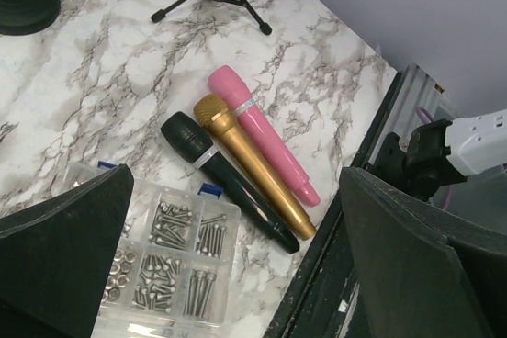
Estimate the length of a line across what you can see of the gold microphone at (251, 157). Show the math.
Actual size ~ 23.3 cm
Opposite edges: (201, 99), (315, 231)
Size in pixels = sqrt((315 - 201)**2 + (231 - 99)**2) = 174 px
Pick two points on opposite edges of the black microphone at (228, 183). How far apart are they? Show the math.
Actual size ~ 23.2 cm
Opposite edges: (170, 117), (289, 253)
Size in pixels = sqrt((289 - 170)**2 + (253 - 117)**2) = 181 px
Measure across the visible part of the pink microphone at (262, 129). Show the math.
Actual size ~ 23.3 cm
Opposite edges: (216, 71), (319, 201)
Size in pixels = sqrt((319 - 216)**2 + (201 - 71)**2) = 166 px
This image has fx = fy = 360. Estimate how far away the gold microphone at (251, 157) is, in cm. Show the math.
Depth = focal length * actual size / size in pixels = 360 * 23.3 / 174 = 48.2 cm
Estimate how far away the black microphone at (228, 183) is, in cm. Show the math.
Depth = focal length * actual size / size in pixels = 360 * 23.2 / 181 = 46.1 cm
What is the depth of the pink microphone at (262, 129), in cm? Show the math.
Depth = focal length * actual size / size in pixels = 360 * 23.3 / 166 = 50.5 cm
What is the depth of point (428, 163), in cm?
47.9
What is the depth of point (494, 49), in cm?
66.1
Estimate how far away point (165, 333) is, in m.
0.381
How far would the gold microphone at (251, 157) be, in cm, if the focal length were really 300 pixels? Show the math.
Depth = focal length * actual size / size in pixels = 300 * 23.3 / 174 = 40.2 cm
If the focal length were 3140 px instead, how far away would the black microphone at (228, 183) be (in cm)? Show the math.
Depth = focal length * actual size / size in pixels = 3140 * 23.2 / 181 = 402.5 cm
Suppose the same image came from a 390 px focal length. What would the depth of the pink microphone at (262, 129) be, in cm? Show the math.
Depth = focal length * actual size / size in pixels = 390 * 23.3 / 166 = 54.7 cm
